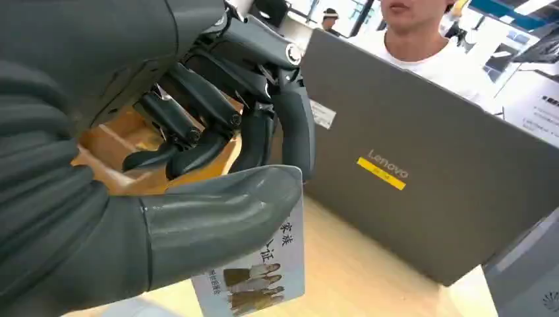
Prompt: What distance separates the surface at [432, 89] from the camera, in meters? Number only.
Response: 0.317

